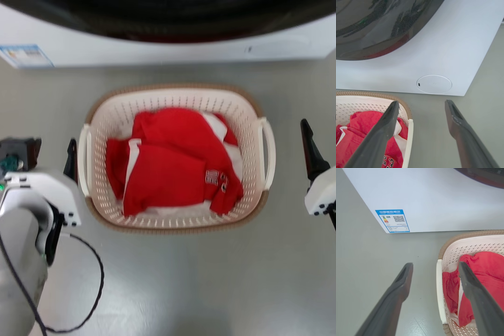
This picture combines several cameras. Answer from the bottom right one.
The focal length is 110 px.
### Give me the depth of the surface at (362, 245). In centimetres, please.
42.7 centimetres

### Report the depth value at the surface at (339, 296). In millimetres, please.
382 millimetres

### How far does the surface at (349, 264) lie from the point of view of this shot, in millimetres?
414 millimetres

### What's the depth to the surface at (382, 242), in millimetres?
416 millimetres

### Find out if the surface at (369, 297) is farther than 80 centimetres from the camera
no

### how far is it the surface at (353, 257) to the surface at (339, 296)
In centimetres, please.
13.0 centimetres

